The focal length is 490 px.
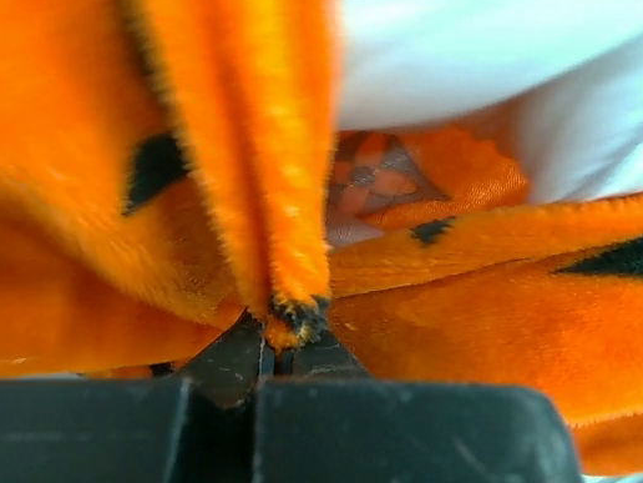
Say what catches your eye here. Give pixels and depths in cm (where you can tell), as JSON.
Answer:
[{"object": "pillow", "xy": [515, 46]}, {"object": "pillowcase", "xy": [290, 308], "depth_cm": 10.6}]

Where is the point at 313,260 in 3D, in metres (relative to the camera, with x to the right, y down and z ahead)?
(-0.002, 0.004, 0.108)

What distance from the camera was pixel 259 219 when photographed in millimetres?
104

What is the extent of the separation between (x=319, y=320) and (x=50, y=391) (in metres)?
0.076

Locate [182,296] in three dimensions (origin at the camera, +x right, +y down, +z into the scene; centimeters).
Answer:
(-3.6, 1.4, 12.5)

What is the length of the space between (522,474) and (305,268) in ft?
0.256

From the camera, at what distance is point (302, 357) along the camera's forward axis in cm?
8.8

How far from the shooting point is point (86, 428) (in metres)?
0.032

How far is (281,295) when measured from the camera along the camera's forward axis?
0.348ft

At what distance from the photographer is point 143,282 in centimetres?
12.1

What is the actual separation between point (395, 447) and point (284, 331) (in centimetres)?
7.0

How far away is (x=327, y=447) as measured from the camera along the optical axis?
3.2 cm

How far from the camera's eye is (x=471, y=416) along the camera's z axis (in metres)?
0.033

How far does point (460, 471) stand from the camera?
3.1 centimetres
